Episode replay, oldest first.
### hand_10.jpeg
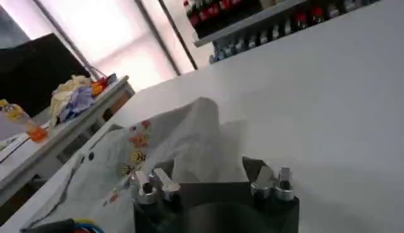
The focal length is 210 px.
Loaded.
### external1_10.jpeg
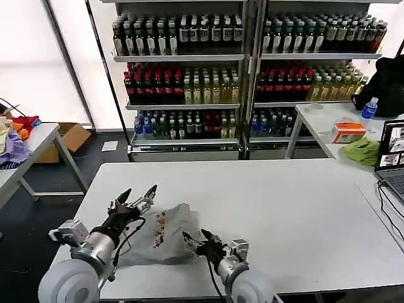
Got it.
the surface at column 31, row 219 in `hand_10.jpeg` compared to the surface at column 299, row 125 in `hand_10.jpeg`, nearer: The surface at column 299, row 125 in `hand_10.jpeg`
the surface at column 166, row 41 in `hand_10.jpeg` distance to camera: 83.5 inches
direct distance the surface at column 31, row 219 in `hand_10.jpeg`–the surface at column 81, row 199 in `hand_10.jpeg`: 5.1 inches
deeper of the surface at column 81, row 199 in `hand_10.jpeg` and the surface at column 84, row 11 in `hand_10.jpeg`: The surface at column 84, row 11 in `hand_10.jpeg`
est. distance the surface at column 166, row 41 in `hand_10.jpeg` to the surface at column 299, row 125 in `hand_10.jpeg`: 82.8 inches
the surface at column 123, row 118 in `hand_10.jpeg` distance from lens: 24.0 inches
